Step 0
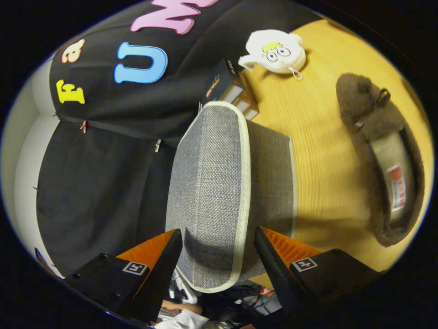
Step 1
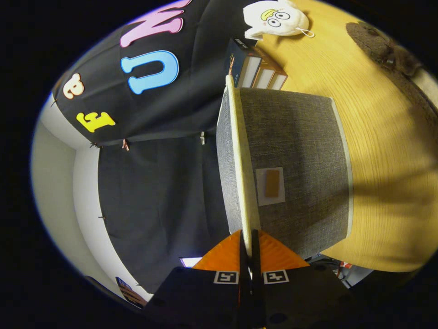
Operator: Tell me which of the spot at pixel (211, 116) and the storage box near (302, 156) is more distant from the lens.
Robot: The spot at pixel (211, 116)
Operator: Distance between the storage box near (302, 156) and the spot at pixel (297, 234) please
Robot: Around 0.106 meters
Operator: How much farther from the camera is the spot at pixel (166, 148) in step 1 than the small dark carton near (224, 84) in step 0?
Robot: 0.902 meters
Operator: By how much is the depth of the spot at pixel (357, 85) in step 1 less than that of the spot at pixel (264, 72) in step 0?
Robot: 0.278 meters
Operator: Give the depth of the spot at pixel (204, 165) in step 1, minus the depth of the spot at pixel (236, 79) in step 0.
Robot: 0.866 meters
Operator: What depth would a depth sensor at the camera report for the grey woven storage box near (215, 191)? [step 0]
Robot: Around 0.141 meters
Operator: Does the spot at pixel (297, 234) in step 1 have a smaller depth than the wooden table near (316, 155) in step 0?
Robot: Yes
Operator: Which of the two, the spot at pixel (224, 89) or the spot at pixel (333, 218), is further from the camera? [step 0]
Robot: The spot at pixel (224, 89)
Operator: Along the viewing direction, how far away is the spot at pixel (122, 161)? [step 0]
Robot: Around 1.006 meters
